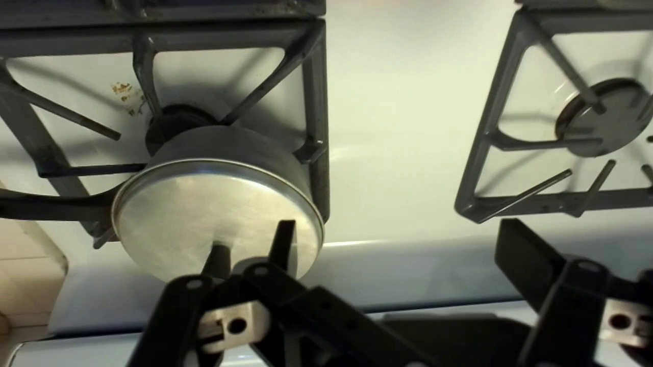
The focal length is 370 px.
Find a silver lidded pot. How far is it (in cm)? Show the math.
Position in the image: (204, 213)
Opposite edges: (112, 205), (312, 200)
Apparent span = √((312 - 112)² + (205 - 200)²) = 200 px
Real span ≈ 14.6 cm
Depth = focal length × real span / apparent span = 370 × 14.6 / 200 = 27.0 cm
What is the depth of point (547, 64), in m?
0.32
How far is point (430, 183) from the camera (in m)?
0.40
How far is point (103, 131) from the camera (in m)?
0.30
